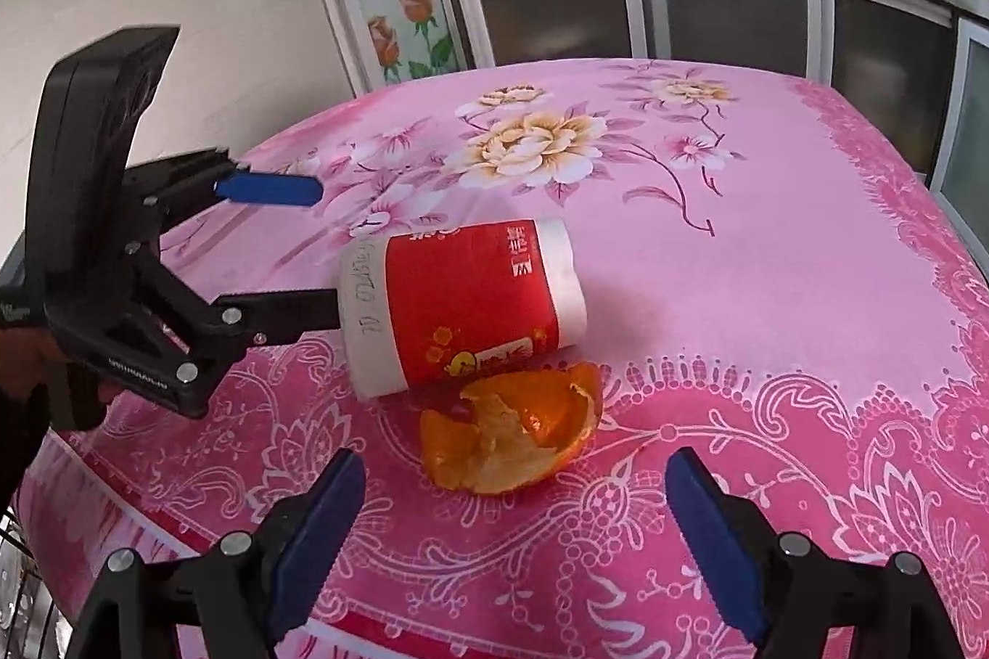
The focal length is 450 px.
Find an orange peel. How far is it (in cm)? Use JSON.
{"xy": [510, 434], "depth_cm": 15.0}
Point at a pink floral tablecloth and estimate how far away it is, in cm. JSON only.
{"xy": [771, 296], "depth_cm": 19.5}
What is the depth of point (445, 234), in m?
0.171
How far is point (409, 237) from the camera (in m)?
0.172
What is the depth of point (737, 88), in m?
0.406
